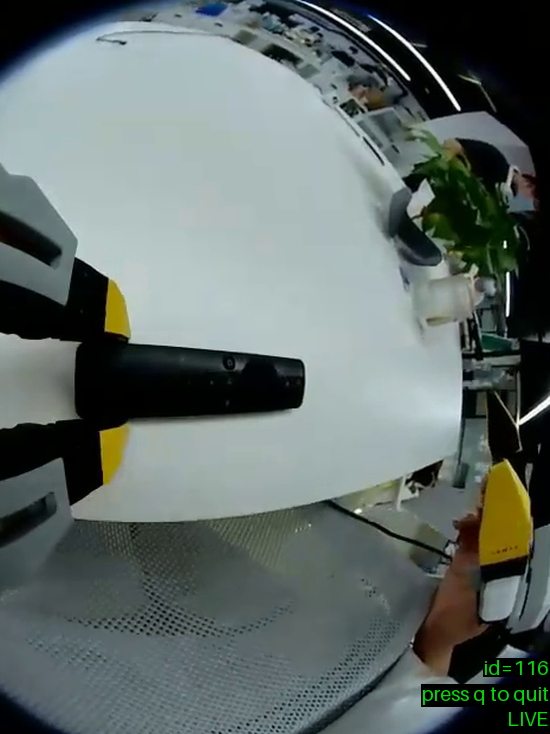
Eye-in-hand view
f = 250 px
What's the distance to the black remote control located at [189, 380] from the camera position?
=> Approx. 0.119 m.
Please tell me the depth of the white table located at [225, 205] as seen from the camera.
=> Approx. 0.173 m.
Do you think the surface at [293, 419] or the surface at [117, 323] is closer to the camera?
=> The surface at [117, 323].
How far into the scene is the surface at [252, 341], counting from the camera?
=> Approx. 0.182 m.
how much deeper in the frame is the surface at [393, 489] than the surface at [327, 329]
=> Approx. 0.656 m.
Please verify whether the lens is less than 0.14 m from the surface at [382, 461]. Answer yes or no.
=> No.
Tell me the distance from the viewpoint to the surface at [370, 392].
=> Approx. 0.297 m.
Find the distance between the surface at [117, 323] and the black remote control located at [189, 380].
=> Approx. 0.047 m.
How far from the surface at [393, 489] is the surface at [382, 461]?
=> Approx. 0.781 m.
